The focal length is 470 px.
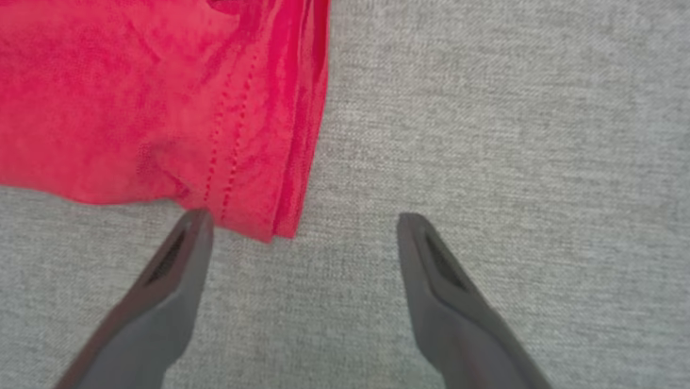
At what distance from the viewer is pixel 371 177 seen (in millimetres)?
130

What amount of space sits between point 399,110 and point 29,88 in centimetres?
10.6

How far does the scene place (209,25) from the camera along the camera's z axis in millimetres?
122

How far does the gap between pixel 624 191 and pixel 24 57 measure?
0.170 m

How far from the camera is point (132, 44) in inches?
4.78

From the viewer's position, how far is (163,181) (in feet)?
0.393

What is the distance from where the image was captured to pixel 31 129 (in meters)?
0.120

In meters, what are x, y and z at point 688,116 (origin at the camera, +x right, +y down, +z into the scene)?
(0.090, -0.021, 0.131)

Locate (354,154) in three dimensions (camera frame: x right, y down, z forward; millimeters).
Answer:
(3, -11, 130)

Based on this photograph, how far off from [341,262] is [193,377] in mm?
55

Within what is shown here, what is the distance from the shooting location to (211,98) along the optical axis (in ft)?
0.380

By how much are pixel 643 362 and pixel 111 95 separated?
15.9 cm

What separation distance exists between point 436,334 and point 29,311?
0.123 metres

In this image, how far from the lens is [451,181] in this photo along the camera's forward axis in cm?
13.0

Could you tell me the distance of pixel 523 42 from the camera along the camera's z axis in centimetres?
13.1

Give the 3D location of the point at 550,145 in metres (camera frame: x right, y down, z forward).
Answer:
(0.054, -0.013, 0.130)

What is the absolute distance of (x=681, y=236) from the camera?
13.1cm
